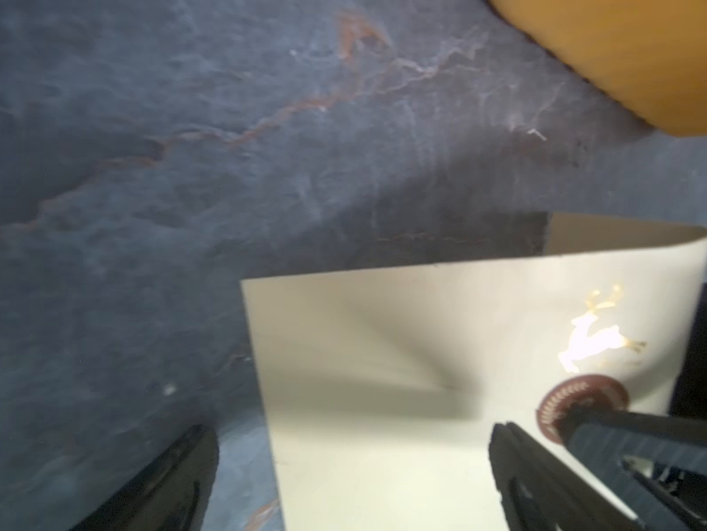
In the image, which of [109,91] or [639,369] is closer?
[109,91]

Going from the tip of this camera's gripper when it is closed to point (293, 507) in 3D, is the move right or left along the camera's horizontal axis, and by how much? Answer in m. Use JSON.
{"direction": "left", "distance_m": 0.023}

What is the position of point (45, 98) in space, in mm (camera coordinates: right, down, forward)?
(-68, -35, 66)

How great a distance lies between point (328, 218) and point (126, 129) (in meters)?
0.058

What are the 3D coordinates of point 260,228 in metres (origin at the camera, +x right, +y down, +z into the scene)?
(-0.029, -0.011, 0.092)

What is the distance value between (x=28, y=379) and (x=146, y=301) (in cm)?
3.1

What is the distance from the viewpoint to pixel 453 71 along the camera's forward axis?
4.43 inches

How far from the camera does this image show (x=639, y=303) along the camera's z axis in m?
0.097

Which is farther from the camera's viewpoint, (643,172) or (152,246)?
(643,172)

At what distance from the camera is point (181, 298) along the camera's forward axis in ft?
0.281

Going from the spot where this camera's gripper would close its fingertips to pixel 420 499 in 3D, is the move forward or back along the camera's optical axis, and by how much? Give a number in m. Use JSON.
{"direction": "forward", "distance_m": 0.029}

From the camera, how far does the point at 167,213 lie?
80 mm

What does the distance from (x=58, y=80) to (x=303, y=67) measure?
2.29 inches

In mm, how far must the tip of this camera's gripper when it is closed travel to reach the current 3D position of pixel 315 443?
24

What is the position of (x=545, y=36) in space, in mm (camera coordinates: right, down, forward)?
(78, -87, 121)

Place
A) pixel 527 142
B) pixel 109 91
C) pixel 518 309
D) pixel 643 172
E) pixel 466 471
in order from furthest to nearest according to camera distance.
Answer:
1. pixel 643 172
2. pixel 527 142
3. pixel 466 471
4. pixel 518 309
5. pixel 109 91

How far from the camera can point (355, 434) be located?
0.112 meters

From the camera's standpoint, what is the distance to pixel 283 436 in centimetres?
10.8

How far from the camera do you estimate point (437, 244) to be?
12.6 centimetres

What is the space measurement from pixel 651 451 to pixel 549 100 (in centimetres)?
13.5

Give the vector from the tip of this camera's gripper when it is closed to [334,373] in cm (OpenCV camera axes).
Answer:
(-0.6, -1.5, 0.8)

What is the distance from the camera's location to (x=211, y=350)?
0.303 feet

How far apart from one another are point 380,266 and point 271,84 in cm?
6.6

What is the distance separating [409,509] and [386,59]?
164 millimetres

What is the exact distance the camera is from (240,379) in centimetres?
9.8

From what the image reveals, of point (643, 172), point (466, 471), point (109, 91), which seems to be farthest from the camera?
point (643, 172)

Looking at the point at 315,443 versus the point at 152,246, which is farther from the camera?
the point at 315,443
